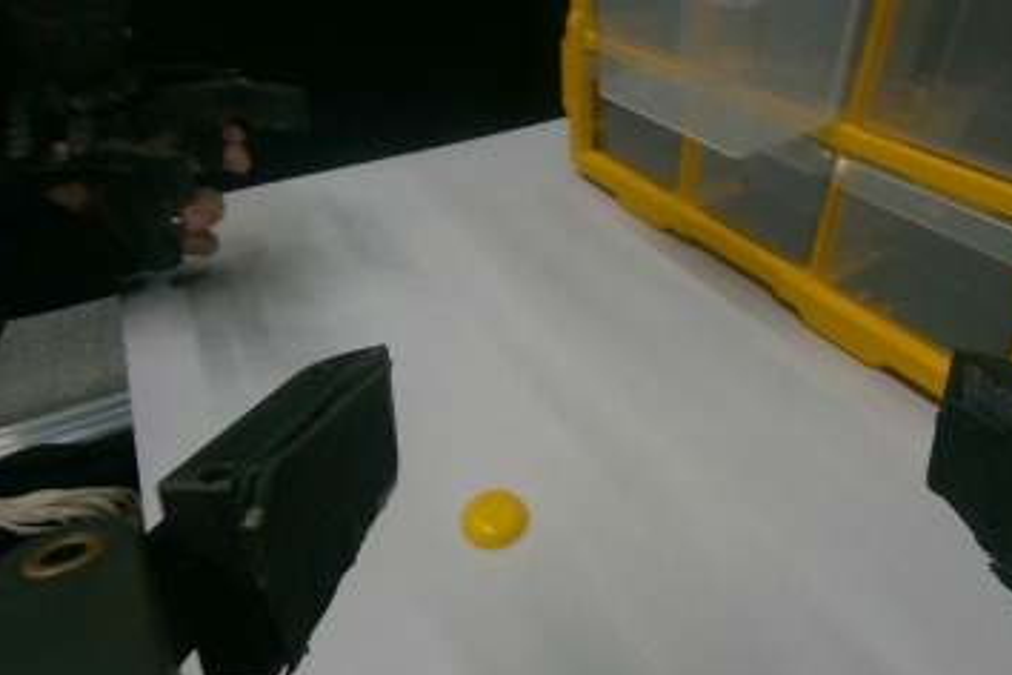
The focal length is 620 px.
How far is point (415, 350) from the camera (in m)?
0.366
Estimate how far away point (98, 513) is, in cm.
34.6
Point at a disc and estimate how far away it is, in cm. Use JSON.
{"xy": [495, 516], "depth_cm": 27.4}
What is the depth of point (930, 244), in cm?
30.8
